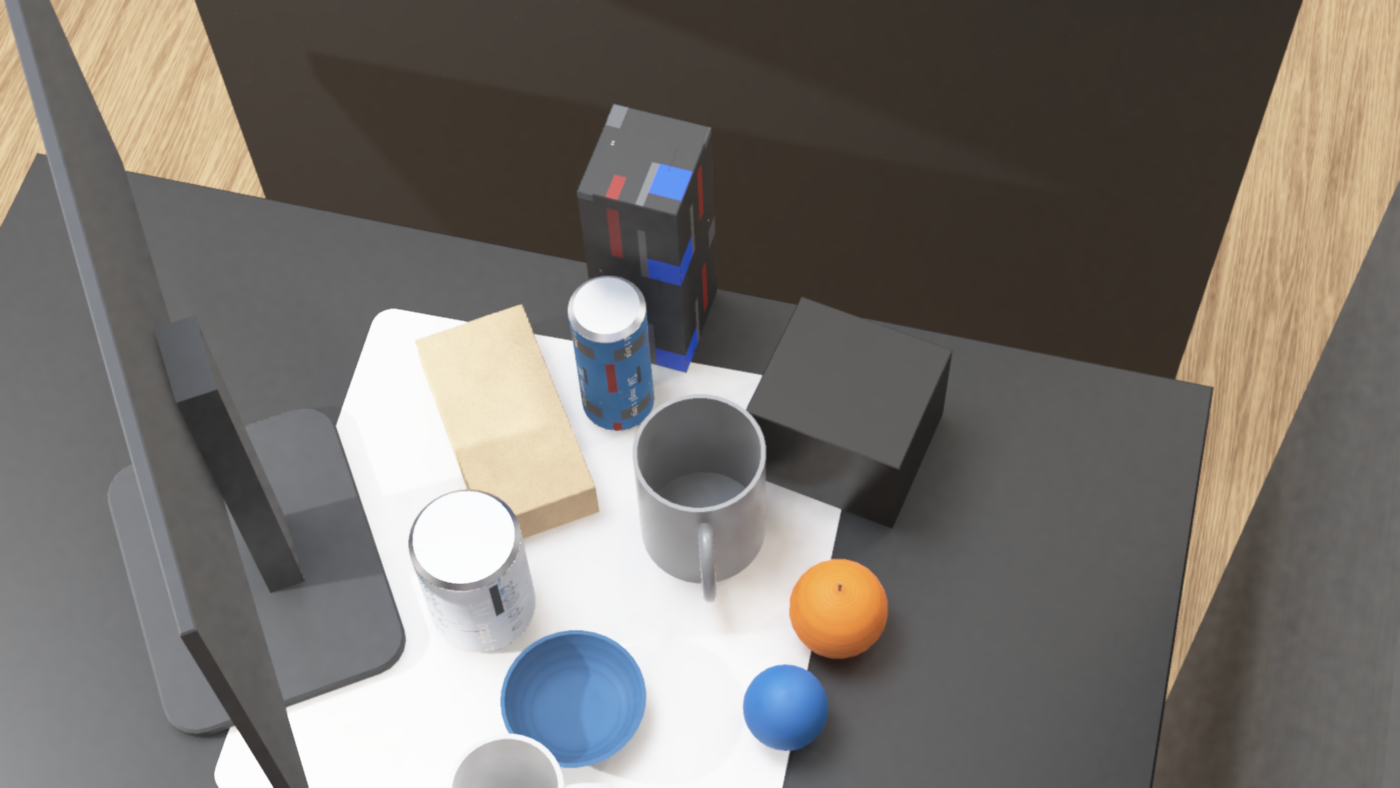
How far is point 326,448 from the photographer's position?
1.522 m

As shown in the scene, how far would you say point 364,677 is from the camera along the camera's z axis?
143.8 centimetres

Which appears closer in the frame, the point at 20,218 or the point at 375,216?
the point at 20,218

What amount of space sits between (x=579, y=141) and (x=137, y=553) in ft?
2.186

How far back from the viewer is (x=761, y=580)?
57.95 inches

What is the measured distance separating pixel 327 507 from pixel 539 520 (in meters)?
0.154

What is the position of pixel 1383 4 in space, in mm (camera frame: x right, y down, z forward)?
(858, -489, 2643)

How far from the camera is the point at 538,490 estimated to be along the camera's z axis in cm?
146.7

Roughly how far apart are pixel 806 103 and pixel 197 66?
109.5 centimetres

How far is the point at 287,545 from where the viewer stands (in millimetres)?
1420

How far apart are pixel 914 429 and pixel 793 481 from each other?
0.364ft

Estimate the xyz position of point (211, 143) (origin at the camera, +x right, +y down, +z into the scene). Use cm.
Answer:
(-60.0, -30.8, 258.5)

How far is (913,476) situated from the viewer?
1.496m

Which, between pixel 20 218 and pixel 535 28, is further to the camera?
pixel 535 28

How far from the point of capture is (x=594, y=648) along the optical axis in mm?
1431

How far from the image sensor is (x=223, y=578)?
1.168m

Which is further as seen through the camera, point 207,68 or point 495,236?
point 207,68

